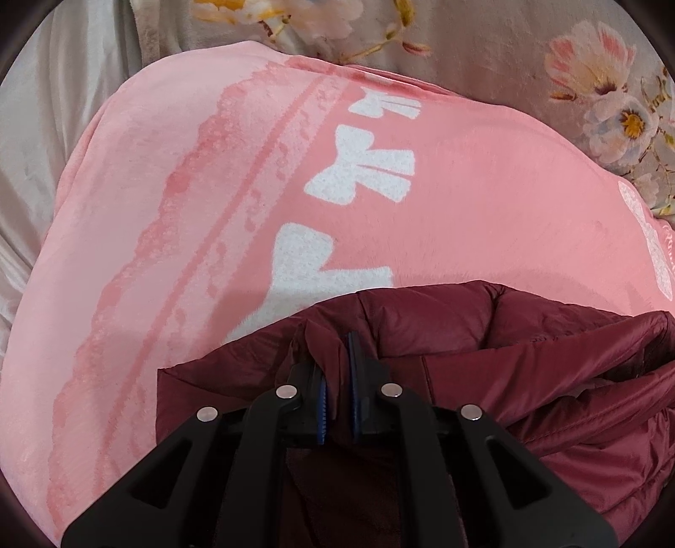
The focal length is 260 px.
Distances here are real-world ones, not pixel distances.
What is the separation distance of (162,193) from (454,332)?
25.4cm

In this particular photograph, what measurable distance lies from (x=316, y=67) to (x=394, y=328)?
0.39 metres

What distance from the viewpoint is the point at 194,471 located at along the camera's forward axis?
42 millimetres

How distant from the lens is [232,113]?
21.1 cm

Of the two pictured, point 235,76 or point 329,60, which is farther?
point 329,60

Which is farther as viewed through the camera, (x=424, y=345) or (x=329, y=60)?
(x=329, y=60)

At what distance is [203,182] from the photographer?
200 millimetres

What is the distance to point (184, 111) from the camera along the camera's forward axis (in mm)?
202

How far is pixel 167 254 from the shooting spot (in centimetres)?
17.3

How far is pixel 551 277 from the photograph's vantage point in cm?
17.3

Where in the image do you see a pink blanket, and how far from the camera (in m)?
(211, 210), 0.194 m

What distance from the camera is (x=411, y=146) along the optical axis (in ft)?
0.80

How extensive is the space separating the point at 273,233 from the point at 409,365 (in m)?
0.13

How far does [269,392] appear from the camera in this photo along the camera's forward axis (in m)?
0.07

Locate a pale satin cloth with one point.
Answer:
(51, 147)

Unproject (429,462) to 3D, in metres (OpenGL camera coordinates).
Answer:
(0.022, -0.044, -0.046)

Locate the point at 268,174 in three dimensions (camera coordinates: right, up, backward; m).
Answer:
(-0.061, 0.089, -0.215)

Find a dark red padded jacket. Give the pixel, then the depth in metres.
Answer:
(527,380), 0.093 metres

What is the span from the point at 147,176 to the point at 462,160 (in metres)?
0.33

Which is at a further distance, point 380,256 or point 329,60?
point 329,60
